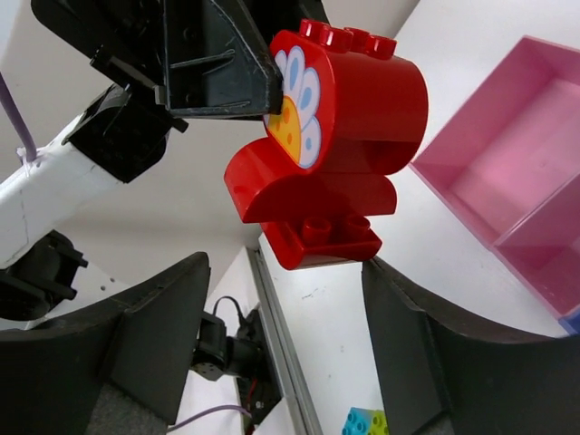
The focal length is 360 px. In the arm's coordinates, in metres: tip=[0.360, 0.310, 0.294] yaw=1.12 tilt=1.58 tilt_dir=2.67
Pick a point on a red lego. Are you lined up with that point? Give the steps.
Red lego: at (309, 180)
Where the gripper would land if lowered vertically: (560, 385)
Error right in the picture: about 0.041 m, after correcting for the viewing angle (in raw pixels, the point is left of the landing spot)
Error up in the picture: about 0.000 m
Picture right, in the arm's axes = (cos(yaw), sin(yaw)) = (cos(1.12), sin(1.12)) = (0.436, 0.900)
Picture up, in the arm's axes = (-sin(yaw), cos(yaw)) = (-0.900, 0.436)
Move = error right * picture right + error up * picture up = 0.041 * (0.436, 0.900) + 0.000 * (-0.900, 0.436) = (0.018, 0.037) m
Target = tip + move = (0.360, 0.310) + (0.018, 0.037) = (0.378, 0.347) m
Distance to move = sqrt(0.018^2 + 0.037^2) = 0.041 m
Lined up (within 0.02 m)? 0.041 >= 0.02, so no
